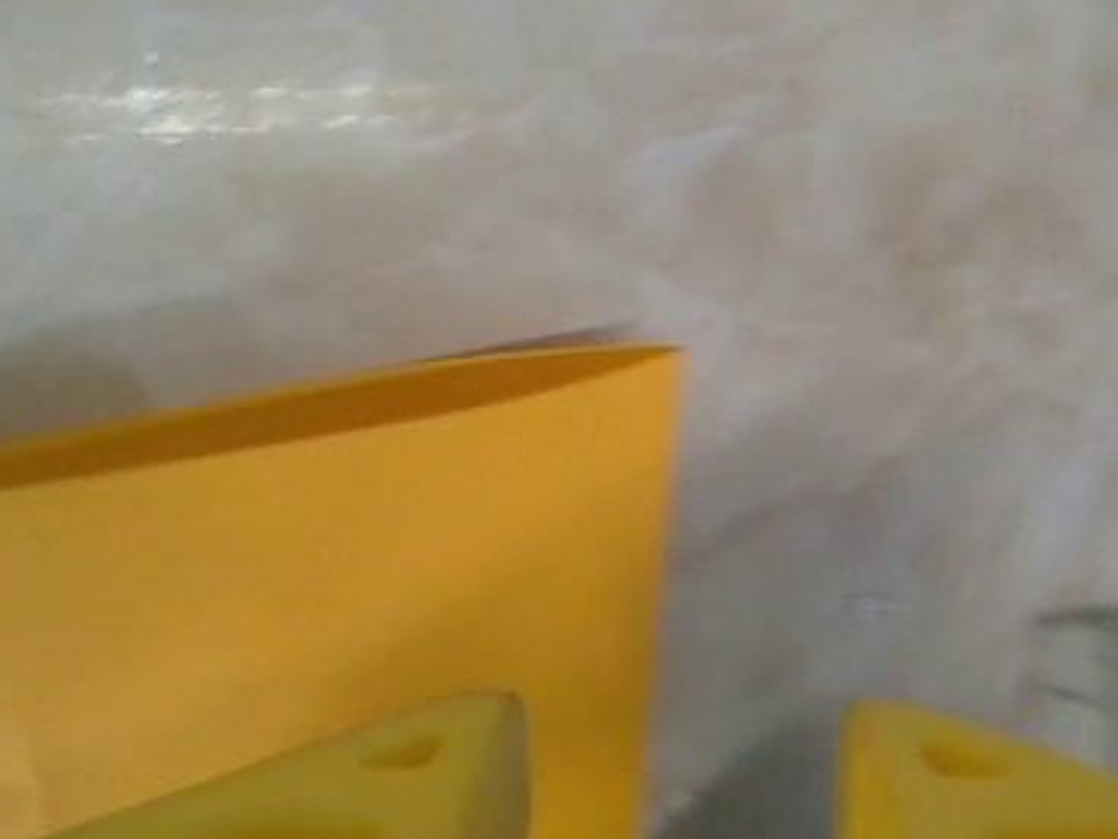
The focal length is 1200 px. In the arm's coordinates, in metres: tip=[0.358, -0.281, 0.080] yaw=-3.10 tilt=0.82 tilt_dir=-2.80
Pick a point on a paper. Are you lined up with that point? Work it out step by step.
Paper: pixel (89, 621)
Spot straight below the gripper: (294, 529)
Error right in the picture ≈ -0.023 m
Error up in the picture ≈ -0.004 m
Picture right, in the arm's axes = (cos(yaw), sin(yaw)) = (cos(-3.10), sin(-3.10)) = (-0.999, -0.042)
Picture up, in the arm's axes = (-sin(yaw), cos(yaw)) = (0.042, -0.999)
Move = error right × picture right + error up × picture up = -0.023 × (-0.999, -0.042) + (-0.004) × (0.042, -0.999) = (0.023, 0.005) m
New position = tip + move = (0.358, -0.281) + (0.023, 0.005) = (0.381, -0.276) m
Distance to move = √(0.023² + 0.005²) = 0.024 m
Lined up (within 0.02 m)? 0.024 ≥ 0.02, so no
